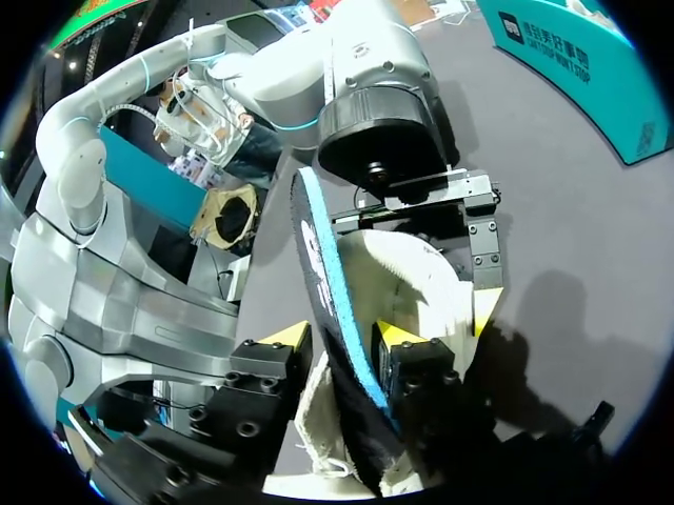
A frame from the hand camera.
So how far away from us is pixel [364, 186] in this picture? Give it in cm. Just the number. 14.9
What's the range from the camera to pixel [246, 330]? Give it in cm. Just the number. 34.2
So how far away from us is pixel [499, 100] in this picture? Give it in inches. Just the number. 8.0
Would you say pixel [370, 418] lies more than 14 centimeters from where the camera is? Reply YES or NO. NO.
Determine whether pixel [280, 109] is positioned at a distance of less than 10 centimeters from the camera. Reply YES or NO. NO.
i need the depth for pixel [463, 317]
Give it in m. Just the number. 0.118
